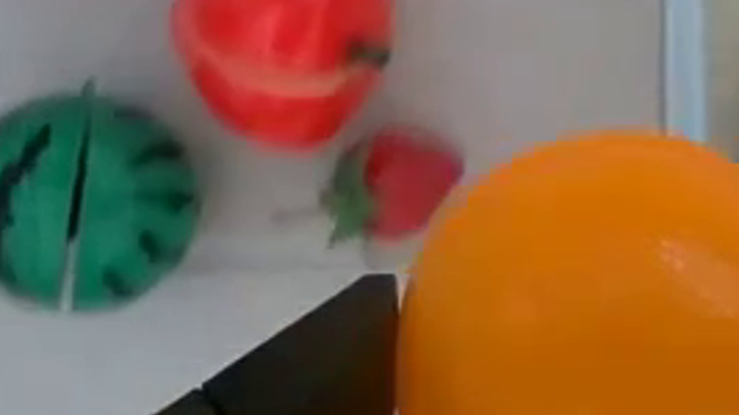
In this image, the depth of pixel (510, 239) is roughly 92 millimeters.
In this image, the depth of pixel (535, 236) is roughly 90 millimeters.
Pixel (593, 369) is at a depth of 86 millimeters.
From the lens, pixel (153, 297) is about 309 millimeters away.
The camera sees pixel (145, 192) at a depth of 252 millimeters.
Pixel (56, 195) lies at roughly 244 millimeters from the camera.
